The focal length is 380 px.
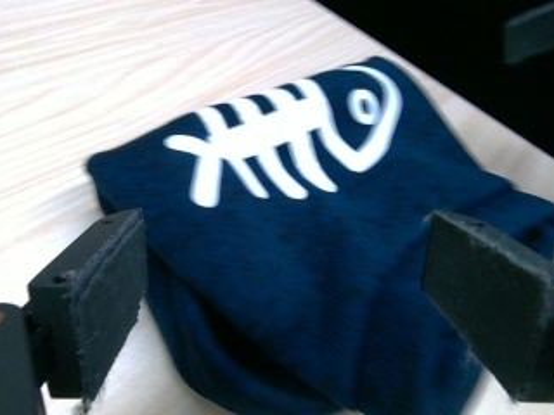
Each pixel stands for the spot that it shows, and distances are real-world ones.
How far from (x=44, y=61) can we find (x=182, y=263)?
195 millimetres

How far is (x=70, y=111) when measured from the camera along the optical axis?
0.21 metres

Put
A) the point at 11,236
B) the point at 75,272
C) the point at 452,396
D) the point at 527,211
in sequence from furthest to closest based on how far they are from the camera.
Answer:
the point at 527,211 → the point at 11,236 → the point at 452,396 → the point at 75,272

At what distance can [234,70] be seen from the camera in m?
0.29

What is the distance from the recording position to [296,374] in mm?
124

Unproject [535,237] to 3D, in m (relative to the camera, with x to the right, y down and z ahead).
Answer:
(0.128, 0.015, 0.194)

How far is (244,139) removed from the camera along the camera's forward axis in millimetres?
177

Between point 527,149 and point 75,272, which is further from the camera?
point 527,149

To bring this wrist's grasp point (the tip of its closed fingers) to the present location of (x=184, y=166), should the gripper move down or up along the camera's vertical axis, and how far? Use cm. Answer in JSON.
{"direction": "up", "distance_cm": 2.3}

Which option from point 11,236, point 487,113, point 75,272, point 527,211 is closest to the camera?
point 75,272

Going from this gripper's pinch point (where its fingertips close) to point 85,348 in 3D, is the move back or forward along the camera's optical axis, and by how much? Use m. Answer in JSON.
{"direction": "back", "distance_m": 0.049}

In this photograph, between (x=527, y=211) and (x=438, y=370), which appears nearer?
(x=438, y=370)

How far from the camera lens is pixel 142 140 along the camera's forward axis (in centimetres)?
15.5

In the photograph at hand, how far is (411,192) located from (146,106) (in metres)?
0.17

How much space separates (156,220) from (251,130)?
6.8 centimetres

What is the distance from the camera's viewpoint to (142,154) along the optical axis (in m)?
0.15

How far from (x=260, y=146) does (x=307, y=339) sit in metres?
0.09

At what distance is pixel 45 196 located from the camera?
175 millimetres

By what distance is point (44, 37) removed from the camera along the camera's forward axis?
24.8 cm

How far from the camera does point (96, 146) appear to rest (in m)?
0.20

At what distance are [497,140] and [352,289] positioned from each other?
0.28 meters

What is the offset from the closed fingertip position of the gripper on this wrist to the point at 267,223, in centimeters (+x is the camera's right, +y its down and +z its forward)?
(-0.7, 0.0, 4.2)

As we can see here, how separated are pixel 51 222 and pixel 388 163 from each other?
0.17 m

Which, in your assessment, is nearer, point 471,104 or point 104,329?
point 104,329

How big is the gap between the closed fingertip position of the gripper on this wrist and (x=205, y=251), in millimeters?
36

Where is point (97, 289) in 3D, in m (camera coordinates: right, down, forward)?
(-0.034, 0.015, 0.068)

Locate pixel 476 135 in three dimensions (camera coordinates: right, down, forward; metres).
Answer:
(0.173, -0.063, 0.337)
